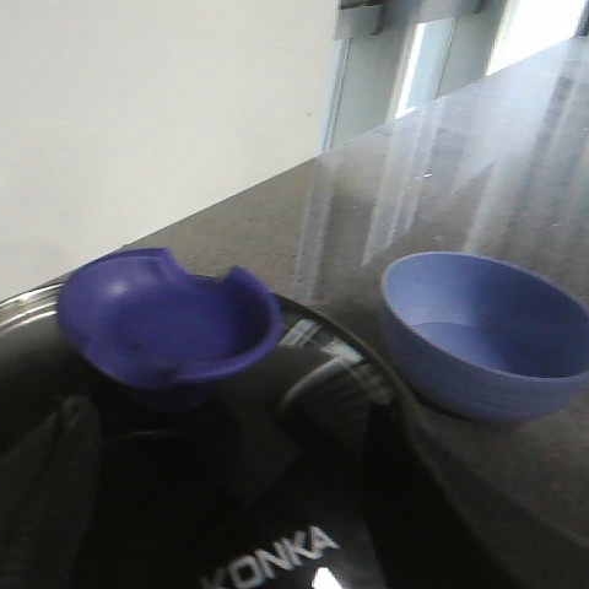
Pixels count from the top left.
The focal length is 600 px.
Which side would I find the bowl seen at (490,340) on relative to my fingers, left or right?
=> Right
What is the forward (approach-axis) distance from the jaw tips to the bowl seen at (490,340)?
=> 318 millimetres
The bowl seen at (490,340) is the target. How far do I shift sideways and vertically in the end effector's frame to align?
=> 199 millimetres right, 142 millimetres down
